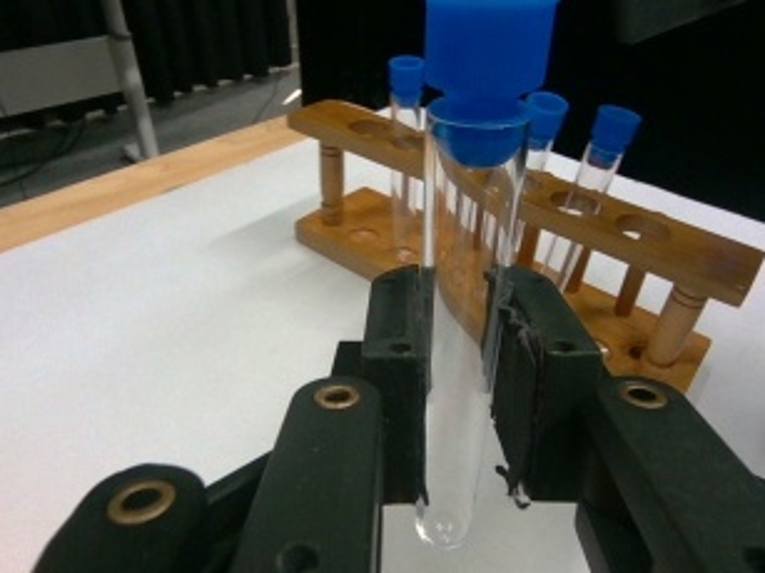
### Length of the straight line joining the blue cap located at (x=616, y=123) and the wooden tube rack located at (x=654, y=347)? Round it.
~10 cm.

### Does the blue cap located at (x=616, y=123) have a width larger than 3 cm? Write 1 for yes and 0 for no.
0

